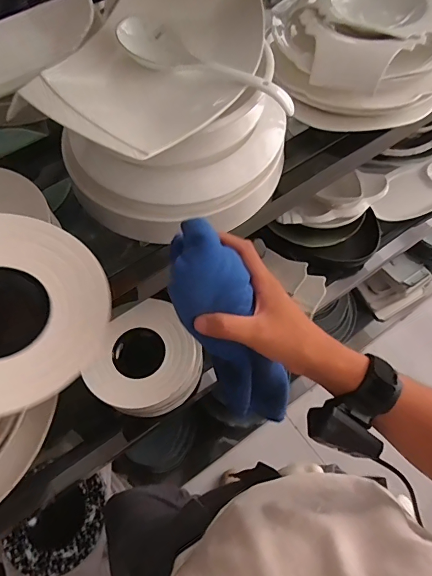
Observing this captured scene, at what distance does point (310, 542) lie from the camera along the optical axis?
315mm

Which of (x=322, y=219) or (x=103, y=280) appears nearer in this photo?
(x=103, y=280)

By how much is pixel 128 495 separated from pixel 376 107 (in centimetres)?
78.3

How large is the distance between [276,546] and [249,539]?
0.034 metres

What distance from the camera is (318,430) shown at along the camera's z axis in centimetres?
35.7

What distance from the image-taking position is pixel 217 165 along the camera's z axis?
2.124 ft

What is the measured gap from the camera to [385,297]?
1.376m

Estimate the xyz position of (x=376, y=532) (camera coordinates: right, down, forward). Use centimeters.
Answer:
(12.0, 18.4, 30.2)

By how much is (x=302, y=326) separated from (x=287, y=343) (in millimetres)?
23

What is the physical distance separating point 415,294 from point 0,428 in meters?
1.272

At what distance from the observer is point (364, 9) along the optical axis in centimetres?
60.6

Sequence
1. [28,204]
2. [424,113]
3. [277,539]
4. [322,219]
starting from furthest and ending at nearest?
[322,219] → [424,113] → [28,204] → [277,539]

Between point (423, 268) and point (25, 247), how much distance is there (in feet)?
4.308

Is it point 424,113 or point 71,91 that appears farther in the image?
point 424,113

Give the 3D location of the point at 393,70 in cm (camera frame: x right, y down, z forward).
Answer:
(25.0, -30.7, 56.9)

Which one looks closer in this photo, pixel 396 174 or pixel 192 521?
pixel 192 521

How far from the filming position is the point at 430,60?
0.587 metres

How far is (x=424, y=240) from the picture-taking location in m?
1.359

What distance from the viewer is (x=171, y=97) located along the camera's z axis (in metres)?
0.455

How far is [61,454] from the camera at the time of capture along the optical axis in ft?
3.554

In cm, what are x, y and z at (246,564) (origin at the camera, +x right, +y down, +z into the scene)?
(2.4, 22.4, 32.6)

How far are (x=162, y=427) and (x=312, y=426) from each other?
0.896 m

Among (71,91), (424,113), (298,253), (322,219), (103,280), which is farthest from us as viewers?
(298,253)
